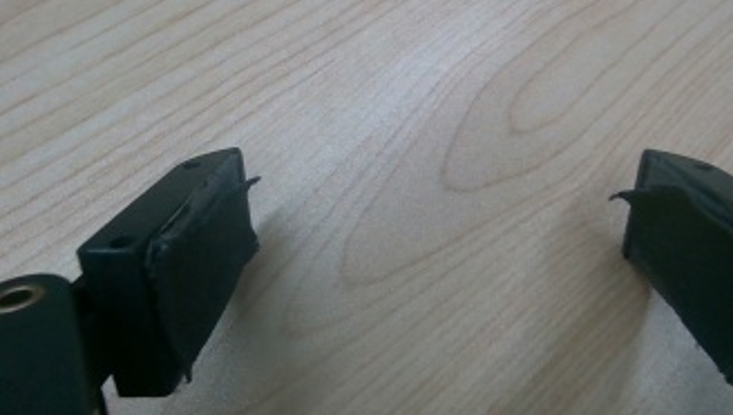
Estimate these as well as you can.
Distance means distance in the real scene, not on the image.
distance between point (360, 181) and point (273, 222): 1in
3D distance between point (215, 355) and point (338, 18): 4in
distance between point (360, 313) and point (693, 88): 4in
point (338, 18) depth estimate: 5in
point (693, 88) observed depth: 5in
